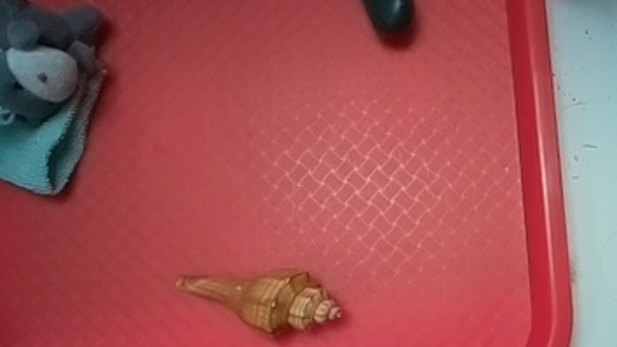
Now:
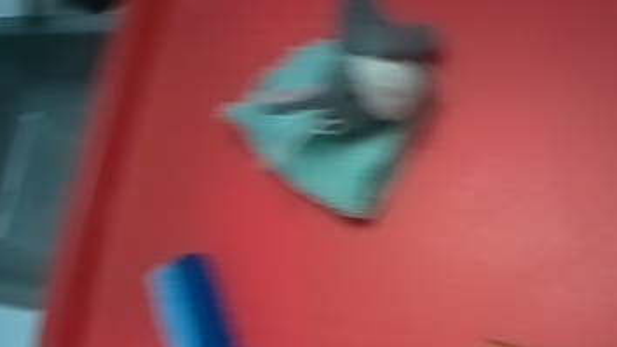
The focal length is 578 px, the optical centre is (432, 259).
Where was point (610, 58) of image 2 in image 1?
[257, 7]
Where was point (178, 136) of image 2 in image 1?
out of view
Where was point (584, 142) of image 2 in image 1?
[243, 87]
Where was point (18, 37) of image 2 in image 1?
out of view
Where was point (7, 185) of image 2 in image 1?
out of view
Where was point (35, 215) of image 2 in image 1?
out of view
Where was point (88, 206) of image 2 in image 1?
out of view
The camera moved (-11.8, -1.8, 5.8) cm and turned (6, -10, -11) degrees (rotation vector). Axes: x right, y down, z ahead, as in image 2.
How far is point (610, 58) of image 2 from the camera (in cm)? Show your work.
In image 1: (257, 7)
Lens distortion: small
Without the rotation = (257, 7) rotated by (-6, 10, 11) degrees = (408, 65)
Shift in x = 408 − 610 = -202 px
Pixels from centre = 408 − 432 = -24 px
Depth = (focal length × move right − pixels from centre × move ahead) / shift = (578 × (-11.8) − (-24) × 5.8) / (-202) = (-6820.4 − (-139.2)) / (-202) = -6681.2 / (-202) = 33.1 cm
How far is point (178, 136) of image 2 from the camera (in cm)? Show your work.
In image 1: out of view, so can't triangulate
Estimated depth ≈ 35.5 cm
